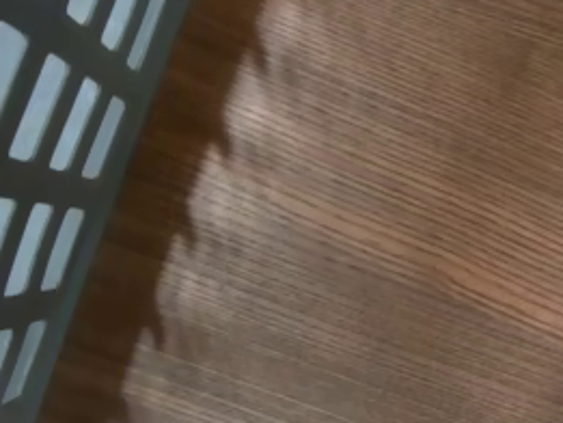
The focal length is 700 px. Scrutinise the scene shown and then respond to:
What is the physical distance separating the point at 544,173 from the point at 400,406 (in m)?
0.104

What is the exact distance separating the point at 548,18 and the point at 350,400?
0.164m

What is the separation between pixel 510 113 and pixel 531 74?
17 millimetres

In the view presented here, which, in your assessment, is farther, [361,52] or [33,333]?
[361,52]

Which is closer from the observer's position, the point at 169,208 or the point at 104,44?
the point at 104,44

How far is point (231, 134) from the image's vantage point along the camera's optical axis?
28.1cm

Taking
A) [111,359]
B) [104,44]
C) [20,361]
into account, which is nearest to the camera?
[104,44]

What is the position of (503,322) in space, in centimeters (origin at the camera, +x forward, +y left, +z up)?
(25.1, -8.3, -4.1)

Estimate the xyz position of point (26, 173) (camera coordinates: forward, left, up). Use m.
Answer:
(0.195, 0.062, 0.009)

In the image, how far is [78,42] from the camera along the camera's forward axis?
0.644 feet

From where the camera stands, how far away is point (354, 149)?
27.0cm

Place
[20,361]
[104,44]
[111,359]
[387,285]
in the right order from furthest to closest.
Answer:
[111,359], [387,285], [20,361], [104,44]

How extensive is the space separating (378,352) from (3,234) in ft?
0.434

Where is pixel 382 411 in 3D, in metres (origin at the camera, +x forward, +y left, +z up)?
(0.258, -0.038, -0.075)

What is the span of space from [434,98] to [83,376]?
0.171 metres

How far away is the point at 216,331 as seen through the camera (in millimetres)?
275

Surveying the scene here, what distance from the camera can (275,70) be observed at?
28.0 centimetres

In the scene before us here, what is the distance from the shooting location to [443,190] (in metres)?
0.261

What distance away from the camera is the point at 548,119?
0.838ft

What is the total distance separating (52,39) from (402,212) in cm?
13.3

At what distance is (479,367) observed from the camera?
25.2cm

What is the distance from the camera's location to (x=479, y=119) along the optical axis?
26.1 centimetres
